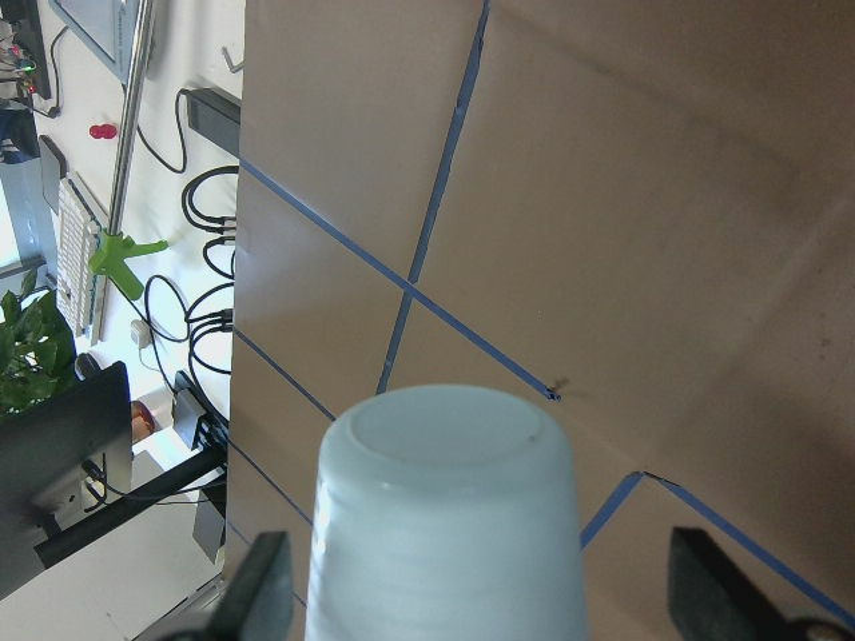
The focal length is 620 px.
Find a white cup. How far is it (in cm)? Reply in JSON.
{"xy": [446, 533], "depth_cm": 12.4}
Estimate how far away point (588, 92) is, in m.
0.378
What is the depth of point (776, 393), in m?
0.379
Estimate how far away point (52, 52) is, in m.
0.958
